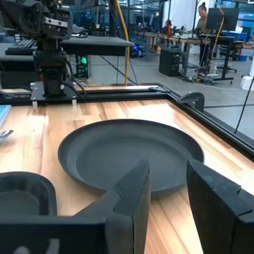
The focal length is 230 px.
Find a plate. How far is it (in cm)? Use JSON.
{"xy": [130, 152], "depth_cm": 44.4}
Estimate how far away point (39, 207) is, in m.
0.296
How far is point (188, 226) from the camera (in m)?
0.293
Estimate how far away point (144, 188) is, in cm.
7.7
